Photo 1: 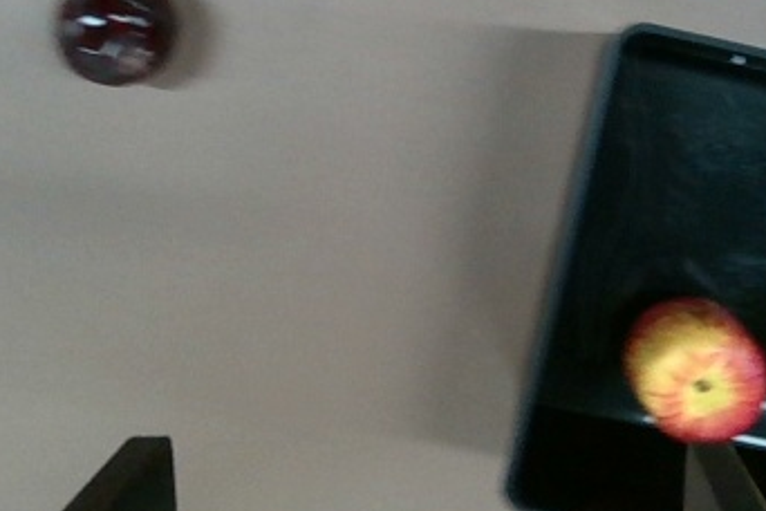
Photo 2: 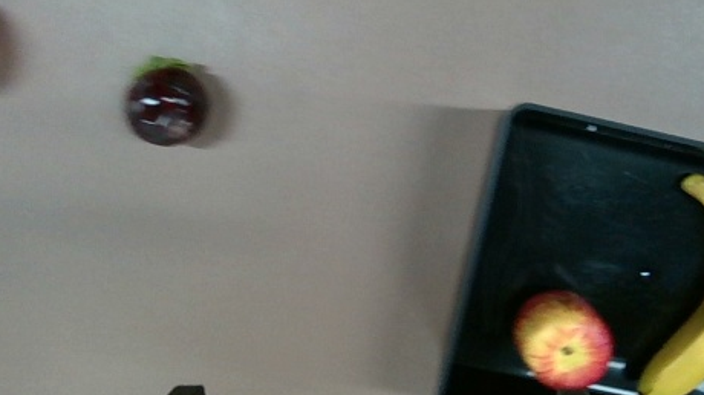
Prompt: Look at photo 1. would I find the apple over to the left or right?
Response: right

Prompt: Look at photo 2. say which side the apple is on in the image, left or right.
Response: right

